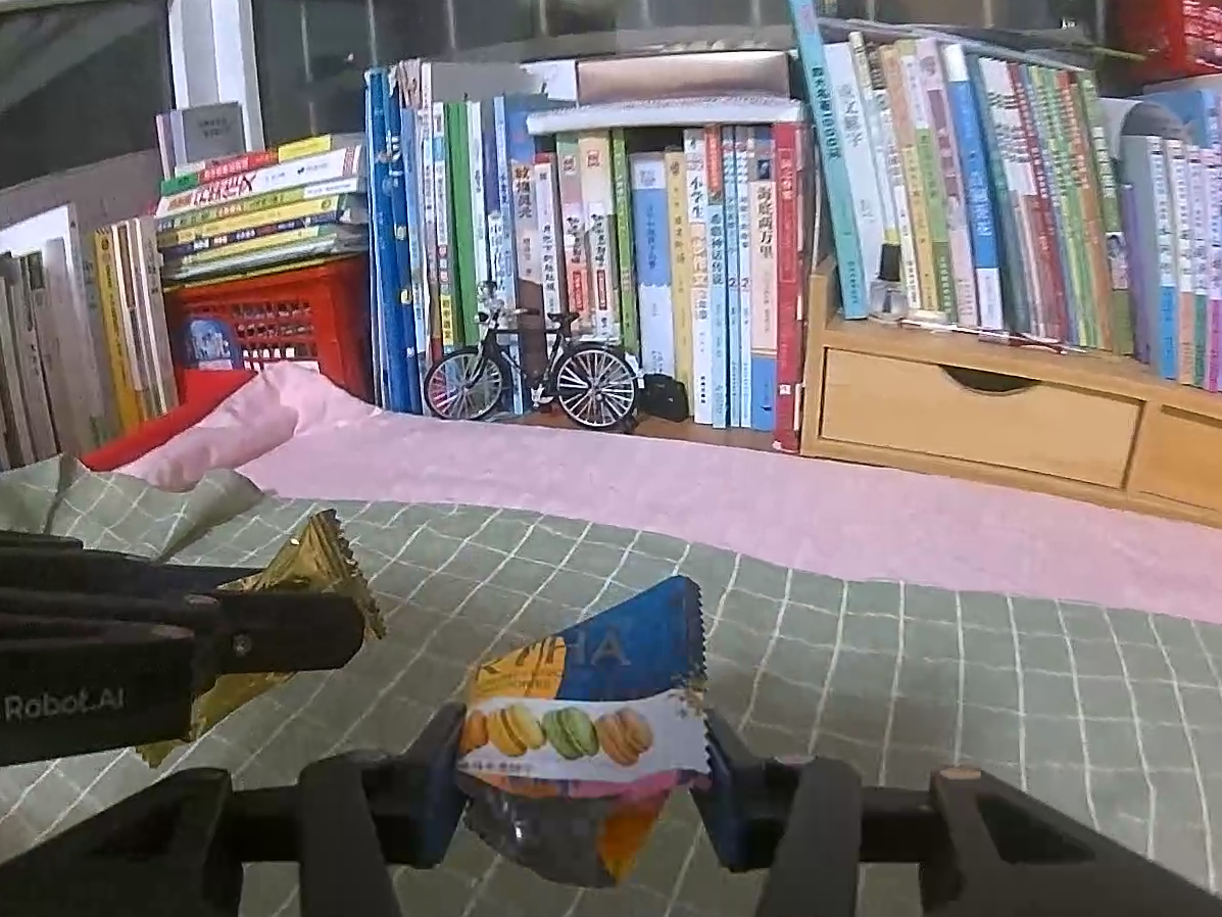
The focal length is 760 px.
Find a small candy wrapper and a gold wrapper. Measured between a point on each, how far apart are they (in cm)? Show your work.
Small candy wrapper: pixel (586, 724), depth ~ 11.9 cm
Gold wrapper: pixel (313, 563), depth ~ 18.0 cm
Gap across the image ~ 7.1 cm
Depth gap = 18.0 - 11.9 = 6.1 cm
Distance = sqrt(gap across the image**2 + depth gap**2) = sqrt(7.1**2 + 6.1**2) = 9.4 cm
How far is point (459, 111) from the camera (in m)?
0.51
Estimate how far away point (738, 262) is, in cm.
51.5
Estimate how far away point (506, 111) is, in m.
0.50
